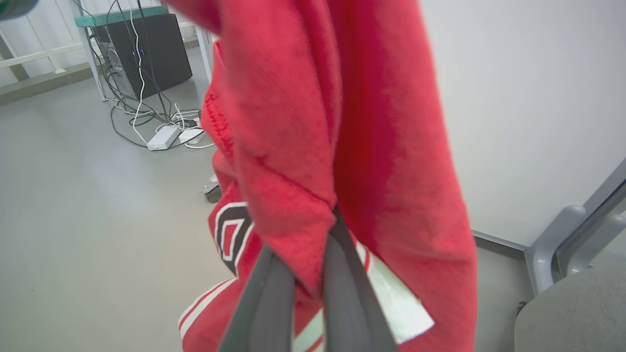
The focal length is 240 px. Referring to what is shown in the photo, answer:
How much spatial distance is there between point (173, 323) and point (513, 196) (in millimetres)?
846

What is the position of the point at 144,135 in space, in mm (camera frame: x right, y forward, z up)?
(-863, 1225, 202)

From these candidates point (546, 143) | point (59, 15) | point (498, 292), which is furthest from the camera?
point (59, 15)

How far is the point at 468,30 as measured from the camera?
413 millimetres

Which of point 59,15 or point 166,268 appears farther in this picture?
point 59,15

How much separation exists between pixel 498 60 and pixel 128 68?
1821 mm

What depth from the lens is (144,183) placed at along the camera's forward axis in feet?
3.06

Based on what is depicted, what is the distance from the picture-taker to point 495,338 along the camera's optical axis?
509mm

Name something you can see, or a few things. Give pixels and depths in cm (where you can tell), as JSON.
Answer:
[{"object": "dark computer box", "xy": [146, 48], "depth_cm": 149.9}, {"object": "garment", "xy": [342, 122]}]

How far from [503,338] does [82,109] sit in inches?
90.70

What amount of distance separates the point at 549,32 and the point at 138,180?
1255 mm

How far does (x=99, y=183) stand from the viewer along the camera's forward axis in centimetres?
93.6

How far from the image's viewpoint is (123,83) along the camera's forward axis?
1508 mm

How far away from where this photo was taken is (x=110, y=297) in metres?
0.59

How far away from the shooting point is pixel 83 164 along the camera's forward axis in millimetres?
1036

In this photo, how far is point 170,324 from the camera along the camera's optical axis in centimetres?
53.8

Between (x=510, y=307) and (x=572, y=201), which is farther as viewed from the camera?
(x=510, y=307)

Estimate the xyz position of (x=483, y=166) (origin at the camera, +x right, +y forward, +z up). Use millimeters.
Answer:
(395, 536, 16)
